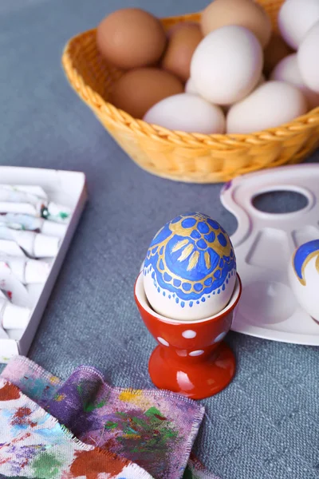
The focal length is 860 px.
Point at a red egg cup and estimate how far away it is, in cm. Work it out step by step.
Position in the image: (190, 349)
Edges: (137, 277), (222, 389)
Size in pixels = sqrt((222 - 137)^2 + (389 - 277)^2) = 141 px
Actual size: about 6.8 cm
Distance from the camera = focal length * actual size / size in pixels = 860 * 6.8 / 141 = 41.5 cm
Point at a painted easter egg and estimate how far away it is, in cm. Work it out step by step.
Position in the image: (190, 268)
Edges: (180, 319), (200, 213)
Size in pixels = sqrt((200 - 180)^2 + (319 - 213)^2) = 108 px
Actual size: about 4.8 cm
Distance from the camera = focal length * actual size / size in pixels = 860 * 4.8 / 108 = 38.2 cm
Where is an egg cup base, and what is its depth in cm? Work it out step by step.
Position in the image: (193, 372)
Edges: (149, 373), (234, 371)
Size in pixels = sqrt((234 - 149)^2 + (373 - 371)^2) = 85 px
Actual size: about 4.2 cm
Distance from the camera = focal length * actual size / size in pixels = 860 * 4.2 / 85 = 42.5 cm
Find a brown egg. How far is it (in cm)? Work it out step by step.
Position in the image: (143, 89)
Edges: (110, 100), (179, 80)
Size in pixels = sqrt((179 - 110)^2 + (100 - 80)^2) = 72 px
Actual size: about 4.8 cm
Distance from the camera = focal length * actual size / size in pixels = 860 * 4.8 / 72 = 57.3 cm
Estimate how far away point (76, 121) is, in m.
0.67
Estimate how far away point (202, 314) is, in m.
0.39
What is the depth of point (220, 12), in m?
0.57
